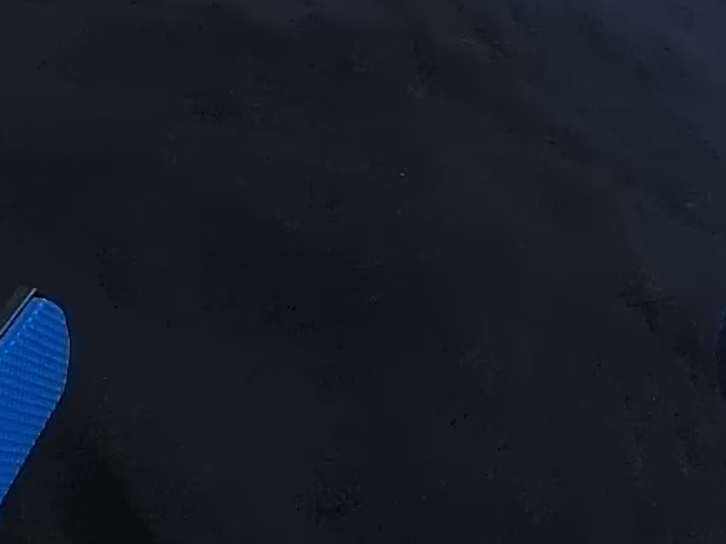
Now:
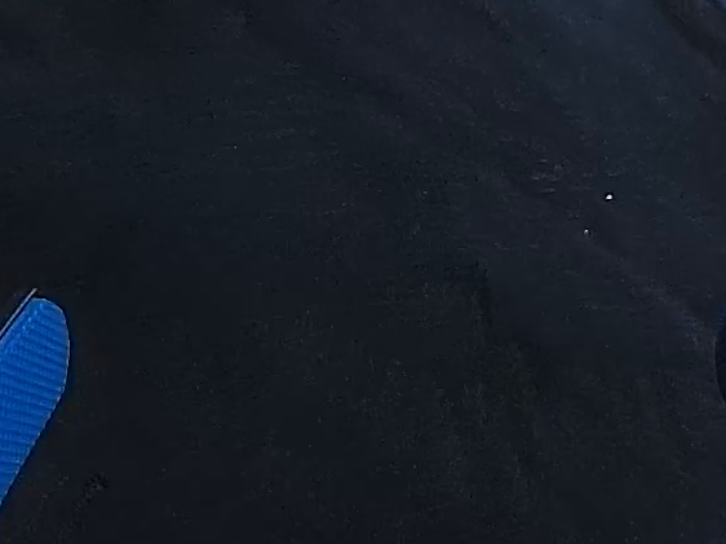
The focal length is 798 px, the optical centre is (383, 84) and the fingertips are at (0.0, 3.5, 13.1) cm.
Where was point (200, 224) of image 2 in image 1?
[410, 270]
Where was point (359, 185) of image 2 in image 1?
[541, 225]
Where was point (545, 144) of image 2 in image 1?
[693, 174]
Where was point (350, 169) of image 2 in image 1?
[532, 212]
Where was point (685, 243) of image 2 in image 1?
out of view
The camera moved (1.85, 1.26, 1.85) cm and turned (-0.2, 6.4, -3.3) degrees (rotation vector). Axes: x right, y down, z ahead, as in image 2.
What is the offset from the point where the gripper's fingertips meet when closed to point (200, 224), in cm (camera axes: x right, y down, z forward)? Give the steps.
In image 1: (410, 270)
Lens distortion: small
Corrected for the turn = (410, 270) rotated by (0.2, -6.4, 3.3) degrees = (310, 266)
Disparity in x = 310 - 200 = 110 px
Pixels from centre = 310 - 383 = -73 px
Depth = (focal length * move right - pixels from centre * move ahead) / disparity = (798 * 1.85 - (-73) * 1.85) / 110 = (1476.3 - (-135.05)) / 110 = 1611.35 / 110 = 14.6 cm
Right of the camera ≈ -3.5 cm
Down from the camera ≈ 2.7 cm
Offset = (right, down, depth) - fingertips = (-3.5, 2.7, 14.6) - (0.0, 3.5, 13.1) = (-3.5, -0.8, 1.5) cm
Is that point where the fingertips would close? no
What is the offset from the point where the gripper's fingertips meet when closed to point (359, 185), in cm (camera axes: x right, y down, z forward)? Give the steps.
In image 1: (541, 225)
Lens distortion: small
Corrected for the turn = (541, 225) rotated by (0.2, -6.4, 3.3) degrees = (442, 226)
Disparity in x = 442 - 359 = 83 px
Pixels from centre = 442 - 383 = 59 px
Depth = (focal length * move right - pixels from centre * move ahead) / disparity = (798 * 1.85 - 59 * 1.85) / 83 = (1476.3 - 109.15) / 83 = 1367.15 / 83 = 16.5 cm
Right of the camera = (x - centre x) * depth / focal length = (359 - 383) * 16.5 / 798 = -0.5 cm
Down from the camera = (y - centre y) * depth / focal length = (185 - 84) * 16.5 / 798 = 2.1 cm
Offset = (right, down, depth) - fingertips = (-0.5, 2.1, 16.5) - (0.0, 3.5, 13.1) = (-0.5, -1.4, 3.4) cm
Is that point where the fingertips would close? no
